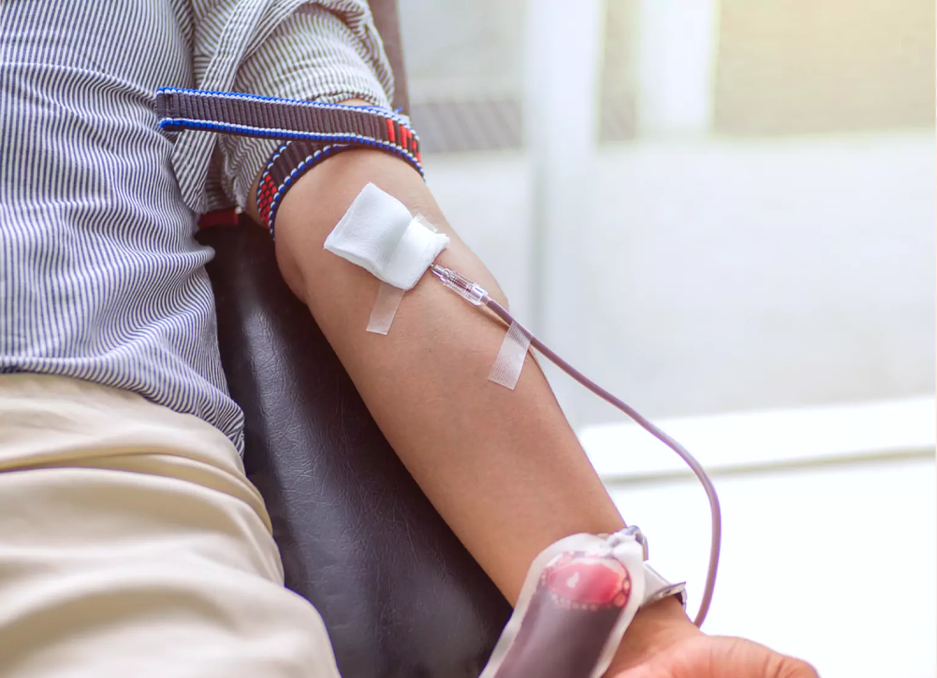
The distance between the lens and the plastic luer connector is 20.0 in.
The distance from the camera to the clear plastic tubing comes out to 20.8 in.
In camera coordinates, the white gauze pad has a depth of 19.5 in.
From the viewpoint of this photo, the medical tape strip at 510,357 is 19.4 in away.
